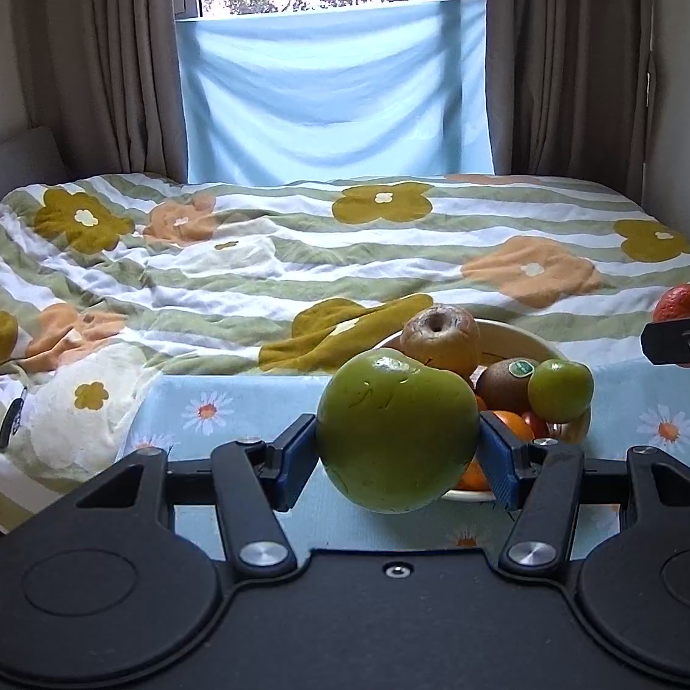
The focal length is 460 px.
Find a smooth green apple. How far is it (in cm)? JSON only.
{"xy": [396, 424], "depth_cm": 12.2}
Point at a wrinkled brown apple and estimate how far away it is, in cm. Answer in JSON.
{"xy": [440, 335], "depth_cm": 37.2}
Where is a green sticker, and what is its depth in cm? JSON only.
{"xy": [521, 369], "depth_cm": 36.8}
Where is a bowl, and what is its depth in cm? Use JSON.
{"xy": [501, 341], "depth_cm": 42.9}
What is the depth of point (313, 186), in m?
1.271
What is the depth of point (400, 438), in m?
0.121
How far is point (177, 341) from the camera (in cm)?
78.7
